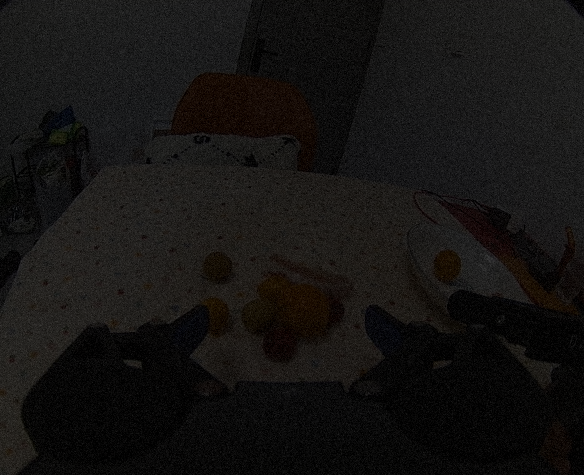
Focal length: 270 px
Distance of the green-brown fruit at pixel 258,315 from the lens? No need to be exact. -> approx. 8 in
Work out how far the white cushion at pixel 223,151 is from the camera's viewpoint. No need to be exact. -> approx. 29 in
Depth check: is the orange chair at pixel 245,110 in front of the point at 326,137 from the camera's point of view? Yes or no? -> yes
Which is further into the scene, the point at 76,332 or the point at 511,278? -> the point at 511,278
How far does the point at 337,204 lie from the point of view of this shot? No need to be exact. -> approx. 17 in
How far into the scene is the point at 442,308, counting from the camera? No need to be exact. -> approx. 10 in
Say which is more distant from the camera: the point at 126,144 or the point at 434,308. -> the point at 126,144
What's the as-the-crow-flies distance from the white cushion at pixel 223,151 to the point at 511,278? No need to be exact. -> approx. 29 in
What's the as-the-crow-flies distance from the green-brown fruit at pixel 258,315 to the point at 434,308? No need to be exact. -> approx. 8 in
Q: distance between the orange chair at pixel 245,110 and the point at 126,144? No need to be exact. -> approx. 37 in
